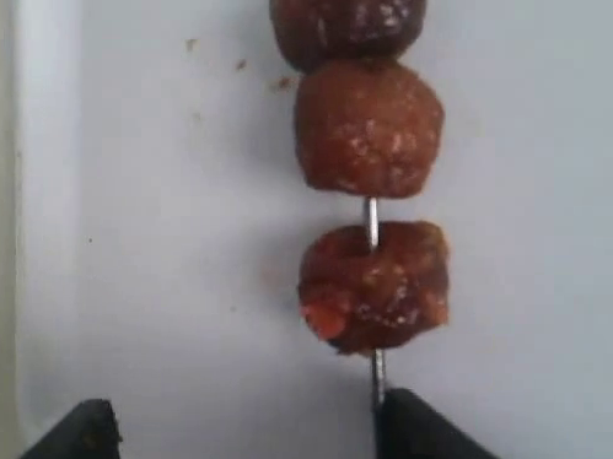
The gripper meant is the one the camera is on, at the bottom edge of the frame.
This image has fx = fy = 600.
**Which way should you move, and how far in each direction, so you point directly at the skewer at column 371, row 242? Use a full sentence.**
For a straight-on approach to the skewer at column 371, row 242, shift the end effector 0.022 meters to the right and 0.041 meters up.

